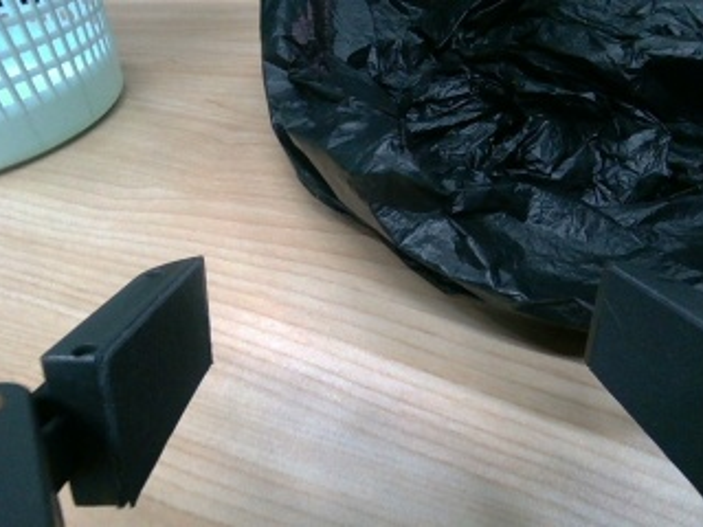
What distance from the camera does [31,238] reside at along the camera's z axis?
0.22 m

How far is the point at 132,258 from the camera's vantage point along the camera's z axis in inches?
7.97

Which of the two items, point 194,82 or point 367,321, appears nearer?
point 367,321

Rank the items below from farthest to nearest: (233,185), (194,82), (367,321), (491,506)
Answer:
(194,82), (233,185), (367,321), (491,506)

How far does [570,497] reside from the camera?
4.75 inches

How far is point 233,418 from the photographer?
0.14 meters

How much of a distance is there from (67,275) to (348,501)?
0.491ft

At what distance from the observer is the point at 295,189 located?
9.08 inches

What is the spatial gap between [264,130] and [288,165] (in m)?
0.04

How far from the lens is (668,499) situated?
119 mm

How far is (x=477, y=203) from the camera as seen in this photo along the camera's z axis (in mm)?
175

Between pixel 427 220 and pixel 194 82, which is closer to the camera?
pixel 427 220

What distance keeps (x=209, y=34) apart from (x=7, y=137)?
0.22 metres

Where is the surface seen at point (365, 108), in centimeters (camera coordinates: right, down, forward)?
(0.6, -6.3, 19.5)

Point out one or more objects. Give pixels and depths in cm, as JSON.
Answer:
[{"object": "bag", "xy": [565, 141], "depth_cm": 22.1}]

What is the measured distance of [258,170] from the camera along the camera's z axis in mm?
246

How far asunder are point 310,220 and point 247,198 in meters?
0.04

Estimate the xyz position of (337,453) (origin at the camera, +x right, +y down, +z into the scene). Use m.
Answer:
(-0.004, 0.053, 0.134)
